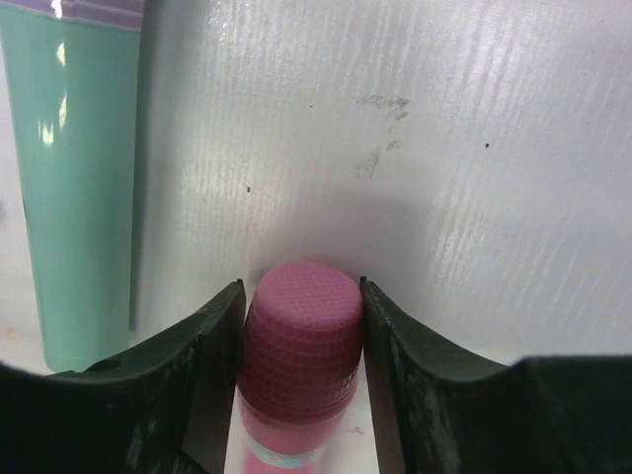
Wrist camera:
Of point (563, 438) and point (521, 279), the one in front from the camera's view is point (563, 438).
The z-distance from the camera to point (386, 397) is 88 mm.
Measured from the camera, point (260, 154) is 139 mm away.
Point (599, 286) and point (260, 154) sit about 132 mm from each other.
